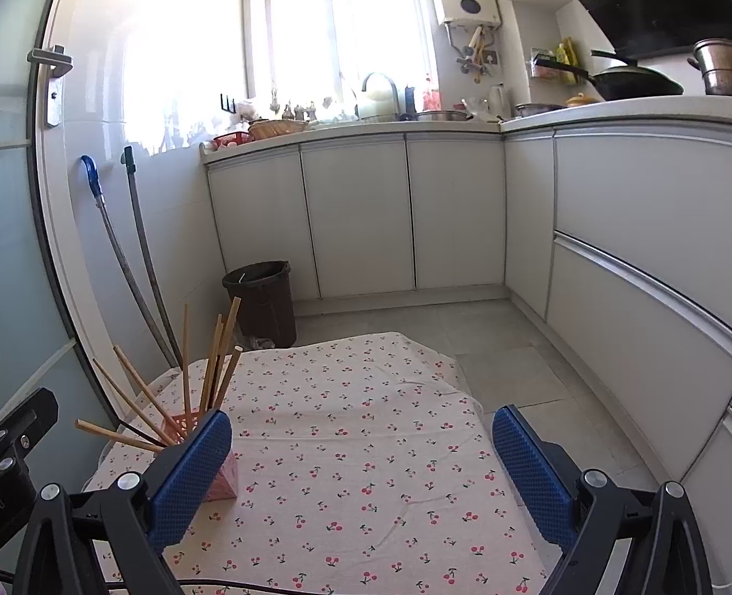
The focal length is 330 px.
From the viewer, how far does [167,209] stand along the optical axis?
35.71 inches

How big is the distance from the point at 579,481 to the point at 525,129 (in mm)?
1201

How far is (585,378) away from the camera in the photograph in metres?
0.807

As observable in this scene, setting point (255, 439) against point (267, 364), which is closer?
point (255, 439)

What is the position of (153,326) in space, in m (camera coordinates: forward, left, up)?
(0.649, 0.501, -0.060)

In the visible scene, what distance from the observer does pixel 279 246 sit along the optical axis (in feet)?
4.277

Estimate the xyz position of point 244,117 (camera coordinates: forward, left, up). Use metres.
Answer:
(1.538, 0.668, 1.022)

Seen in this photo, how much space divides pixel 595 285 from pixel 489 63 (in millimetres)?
1503

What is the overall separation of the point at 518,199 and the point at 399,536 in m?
1.192

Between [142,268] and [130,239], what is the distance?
94 millimetres

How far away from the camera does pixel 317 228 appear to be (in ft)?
4.196

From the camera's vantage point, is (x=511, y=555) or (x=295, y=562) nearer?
(x=511, y=555)

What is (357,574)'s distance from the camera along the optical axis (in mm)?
238

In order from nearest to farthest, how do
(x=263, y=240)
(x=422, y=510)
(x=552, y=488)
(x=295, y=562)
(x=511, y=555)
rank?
(x=552, y=488) → (x=511, y=555) → (x=295, y=562) → (x=422, y=510) → (x=263, y=240)

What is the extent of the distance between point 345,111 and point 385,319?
3.915 feet

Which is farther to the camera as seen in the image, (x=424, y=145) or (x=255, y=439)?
(x=424, y=145)

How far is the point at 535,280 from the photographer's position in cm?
107.5

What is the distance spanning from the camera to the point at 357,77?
1.583m

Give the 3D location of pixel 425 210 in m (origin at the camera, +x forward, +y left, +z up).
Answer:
(1.254, -0.235, 0.346)

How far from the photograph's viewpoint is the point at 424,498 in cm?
32.3

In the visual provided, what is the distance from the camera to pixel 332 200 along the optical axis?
123.8 centimetres

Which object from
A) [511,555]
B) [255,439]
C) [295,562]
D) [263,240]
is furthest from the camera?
[263,240]

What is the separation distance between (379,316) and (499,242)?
609 mm
